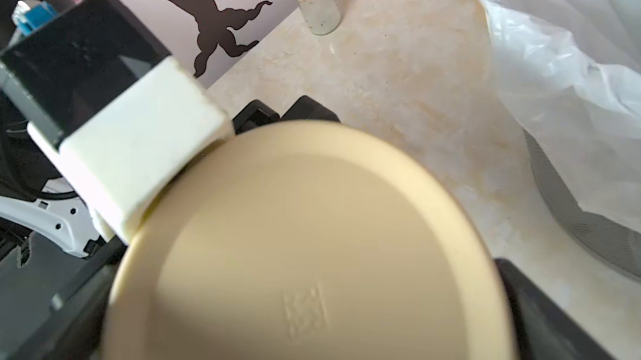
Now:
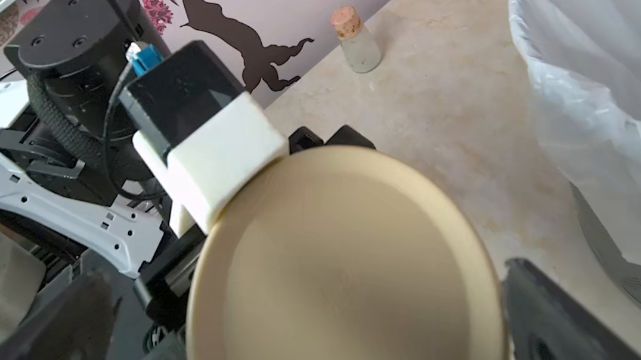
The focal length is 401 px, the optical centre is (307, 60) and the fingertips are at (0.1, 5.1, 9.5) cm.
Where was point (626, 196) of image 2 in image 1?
[585, 145]
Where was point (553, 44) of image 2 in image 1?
out of view
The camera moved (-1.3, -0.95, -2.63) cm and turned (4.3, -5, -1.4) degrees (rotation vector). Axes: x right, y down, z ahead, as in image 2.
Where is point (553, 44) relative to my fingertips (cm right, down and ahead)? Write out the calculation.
Same point in image 1: out of view, so can't triangulate
Estimated depth ≈ 28.2 cm
Right of the camera ≈ 17.4 cm
Down from the camera ≈ -1.0 cm
Offset = (right, down, depth) - fingertips = (17.4, -1.0, 28.2) - (0.1, 5.1, 9.5) = (17.3, -6.1, 18.7) cm
Between the fingers? no
